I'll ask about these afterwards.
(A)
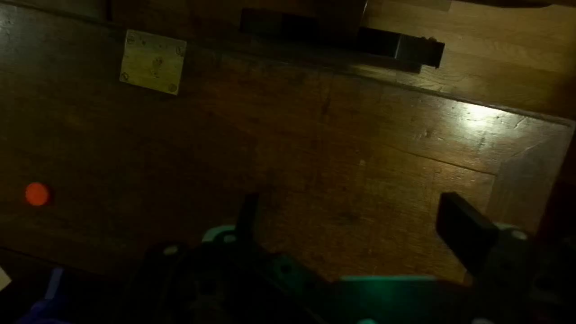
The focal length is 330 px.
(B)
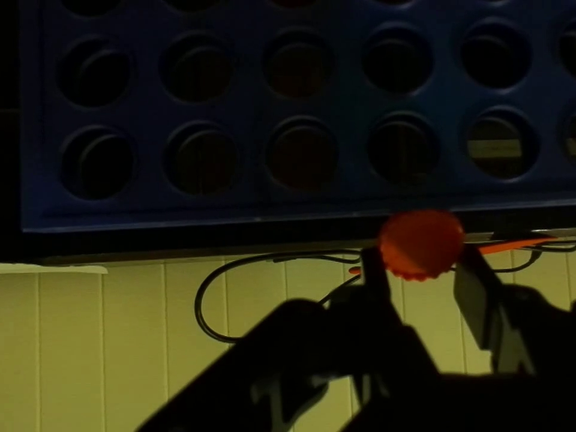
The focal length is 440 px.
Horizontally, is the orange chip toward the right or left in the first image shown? left
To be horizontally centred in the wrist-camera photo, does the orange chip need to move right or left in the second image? left
